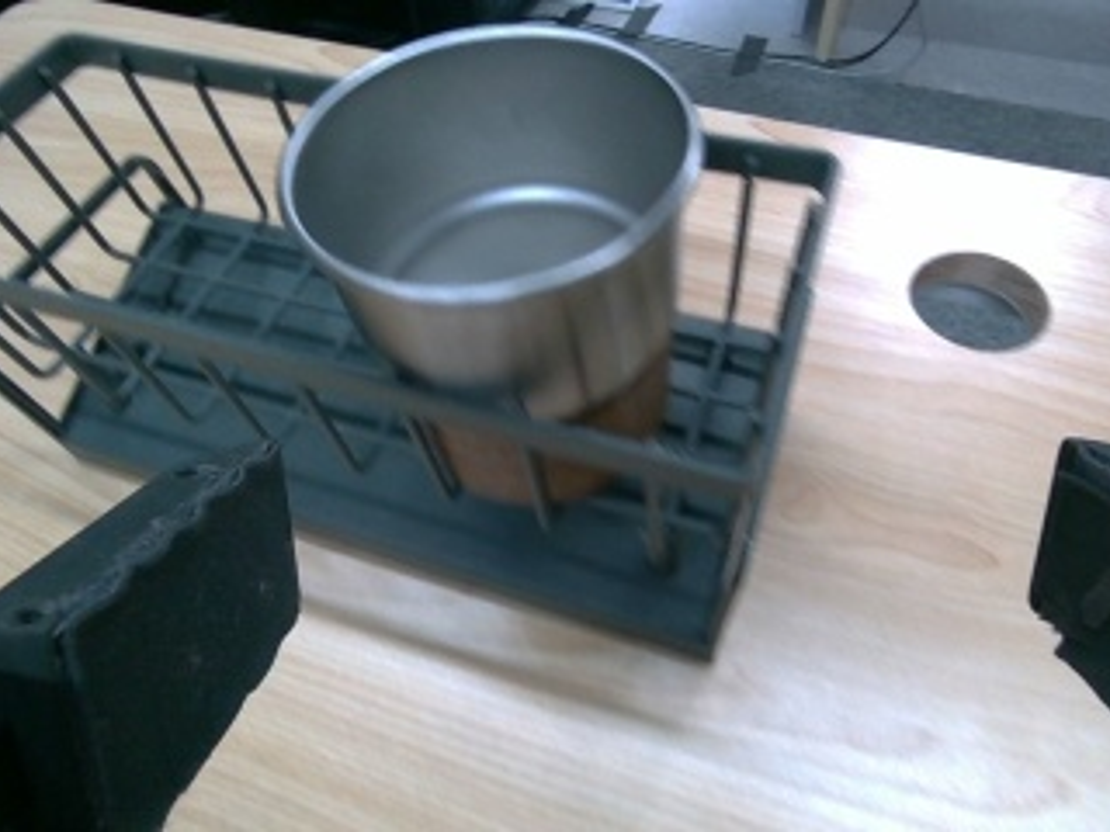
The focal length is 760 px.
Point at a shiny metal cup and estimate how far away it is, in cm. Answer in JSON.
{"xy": [494, 157], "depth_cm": 17.9}
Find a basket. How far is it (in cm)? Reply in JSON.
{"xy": [71, 216], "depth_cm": 24.0}
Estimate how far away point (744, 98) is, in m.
1.385
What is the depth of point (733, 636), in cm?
21.7
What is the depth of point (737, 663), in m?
0.212
